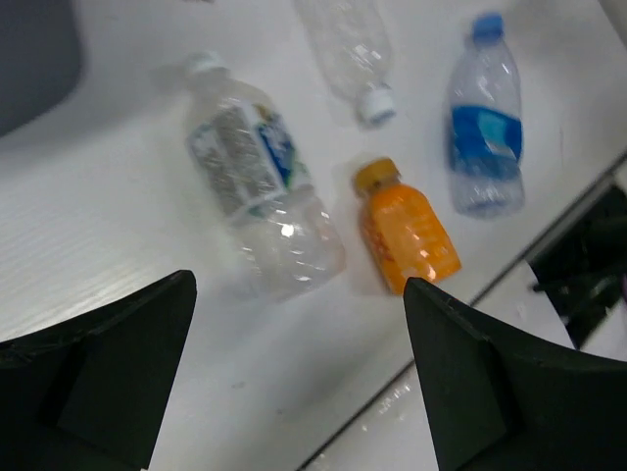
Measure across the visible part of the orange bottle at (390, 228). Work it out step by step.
Physical size ≈ 6.1 cm
Opposite edges: (366, 241), (431, 208)
Size in the image = sqrt((431 - 366)^2 + (241 - 208)^2) = 73 px
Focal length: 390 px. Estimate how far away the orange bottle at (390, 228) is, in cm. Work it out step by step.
Distance = focal length * physical size / size in the image = 390 * 6.1 / 73 = 32.6 cm
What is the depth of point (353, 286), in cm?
34.1
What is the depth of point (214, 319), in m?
0.296
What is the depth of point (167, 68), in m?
0.315
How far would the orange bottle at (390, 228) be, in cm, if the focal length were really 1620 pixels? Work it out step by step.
Distance = focal length * physical size / size in the image = 1620 * 6.1 / 73 = 135.4 cm
